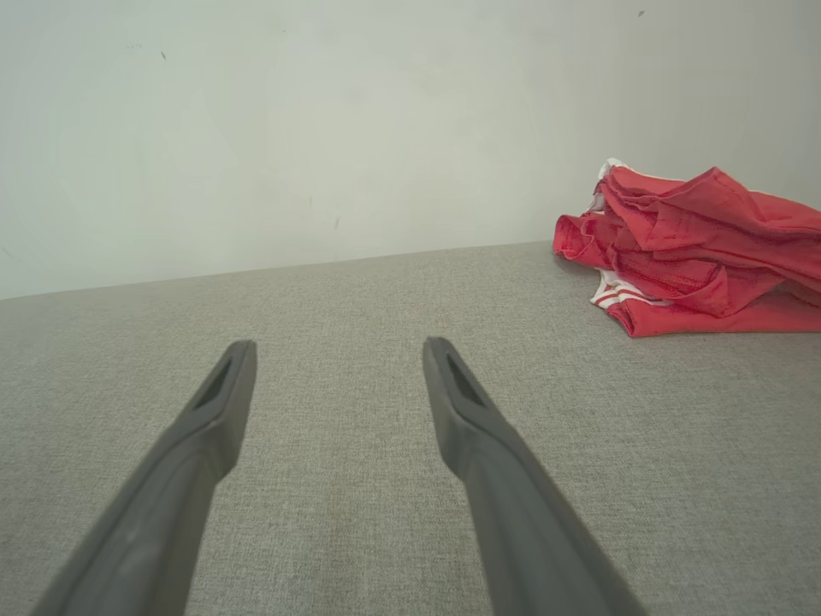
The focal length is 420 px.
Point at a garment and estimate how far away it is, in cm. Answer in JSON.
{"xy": [730, 257], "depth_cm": 25.6}
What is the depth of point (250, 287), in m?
0.430
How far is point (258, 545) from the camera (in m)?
0.190
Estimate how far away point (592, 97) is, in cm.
52.1
